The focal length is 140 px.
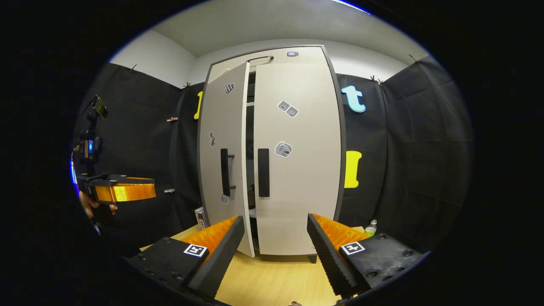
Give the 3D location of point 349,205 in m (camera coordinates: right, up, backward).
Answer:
(0.625, -0.457, -0.925)

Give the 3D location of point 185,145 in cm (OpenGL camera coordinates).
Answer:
(-80.8, 11.4, -107.2)

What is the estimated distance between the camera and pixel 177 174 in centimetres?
105.5

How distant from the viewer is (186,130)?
1.064m

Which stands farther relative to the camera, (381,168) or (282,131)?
(381,168)

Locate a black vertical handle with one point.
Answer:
[224,172]

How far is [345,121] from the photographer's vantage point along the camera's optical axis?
90.3cm

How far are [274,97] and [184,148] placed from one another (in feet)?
3.623

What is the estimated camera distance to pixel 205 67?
112.9cm

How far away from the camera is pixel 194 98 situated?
3.461ft

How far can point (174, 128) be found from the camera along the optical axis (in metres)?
1.035

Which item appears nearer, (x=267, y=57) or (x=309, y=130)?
(x=309, y=130)

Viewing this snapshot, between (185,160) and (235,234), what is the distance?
125.8 cm

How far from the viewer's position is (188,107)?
106.3 centimetres

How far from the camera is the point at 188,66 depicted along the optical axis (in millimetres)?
1075

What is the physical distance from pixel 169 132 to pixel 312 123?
1.314 m

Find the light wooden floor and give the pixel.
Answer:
(272, 276)

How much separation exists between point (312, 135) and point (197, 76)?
161.0cm

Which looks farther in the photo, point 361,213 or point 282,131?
point 361,213
